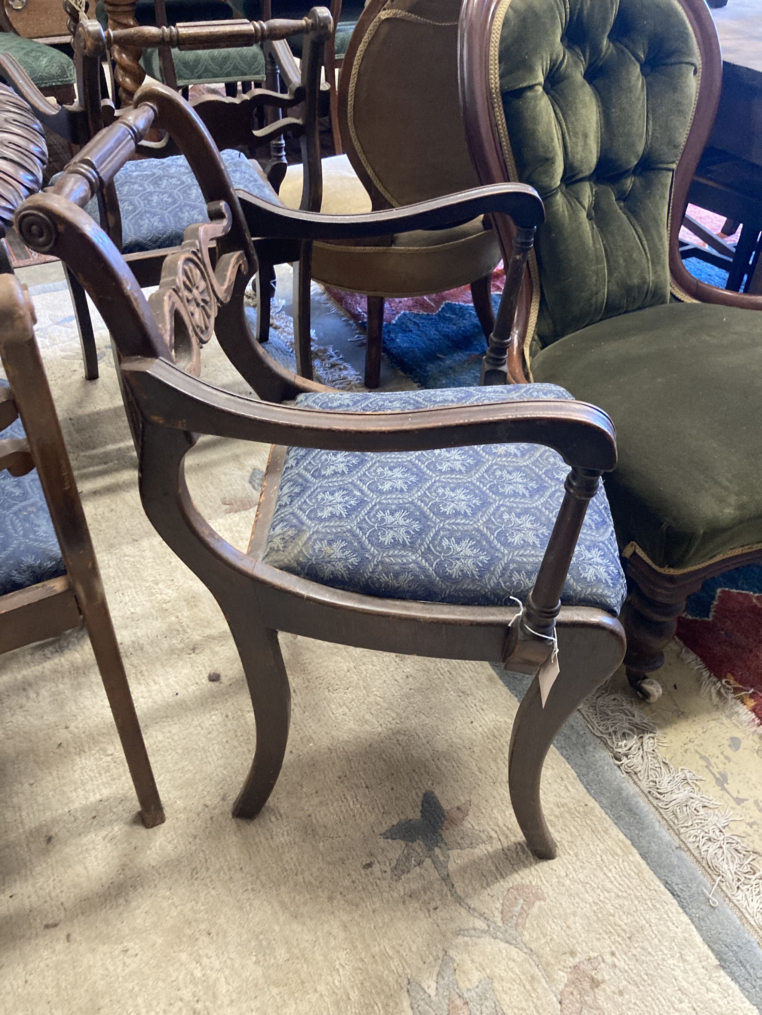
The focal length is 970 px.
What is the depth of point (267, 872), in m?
1.148
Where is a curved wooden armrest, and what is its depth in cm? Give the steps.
Location: (373, 430)
Edges: (137, 402), (613, 439)
Apparent size = √((613 − 137)² + (439 − 402)²) = 477 px
Physical size ≈ 40.7 cm
Depth = focal length × physical size ÷ apparent size = 970 × 40.7 ÷ 477 = 82.8 cm
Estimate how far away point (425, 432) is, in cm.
82.9
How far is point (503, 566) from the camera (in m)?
0.958
